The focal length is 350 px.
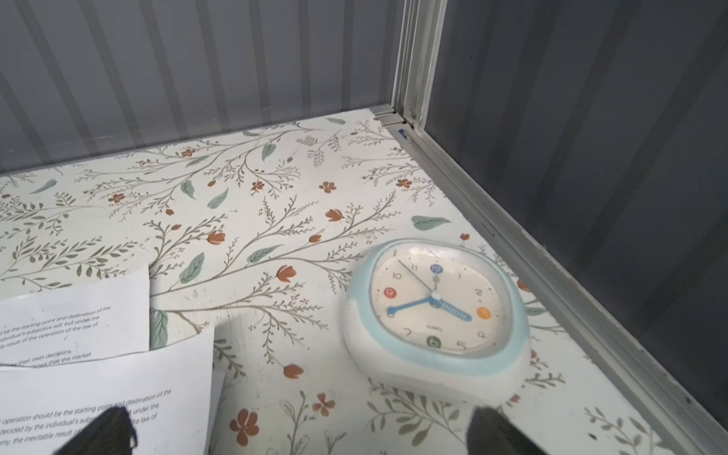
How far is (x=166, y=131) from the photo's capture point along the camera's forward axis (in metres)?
0.411

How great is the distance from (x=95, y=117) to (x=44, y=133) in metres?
0.062

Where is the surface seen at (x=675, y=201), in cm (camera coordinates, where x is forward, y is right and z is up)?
(25.9, 19.1, 1.5)

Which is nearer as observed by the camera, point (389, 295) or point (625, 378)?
point (389, 295)

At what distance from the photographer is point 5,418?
169 mm

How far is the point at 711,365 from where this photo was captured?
25.7 cm

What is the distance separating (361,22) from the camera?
0.434 m

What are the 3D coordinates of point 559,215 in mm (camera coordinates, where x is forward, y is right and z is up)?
(338, 164, 9)

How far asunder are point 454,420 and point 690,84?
227mm

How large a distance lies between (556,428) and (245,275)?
210 mm

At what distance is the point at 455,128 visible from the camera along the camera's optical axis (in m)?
0.448

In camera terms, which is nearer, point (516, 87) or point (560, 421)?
point (560, 421)

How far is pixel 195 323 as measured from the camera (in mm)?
225

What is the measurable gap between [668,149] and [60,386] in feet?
1.327

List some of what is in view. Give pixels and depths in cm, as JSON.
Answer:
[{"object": "clock", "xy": [434, 312], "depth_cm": 20.7}]

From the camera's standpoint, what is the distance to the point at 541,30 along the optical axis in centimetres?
32.0

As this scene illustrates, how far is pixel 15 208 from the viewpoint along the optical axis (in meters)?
0.289

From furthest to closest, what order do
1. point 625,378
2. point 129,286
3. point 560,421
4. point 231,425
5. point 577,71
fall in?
1. point 577,71
2. point 625,378
3. point 129,286
4. point 560,421
5. point 231,425
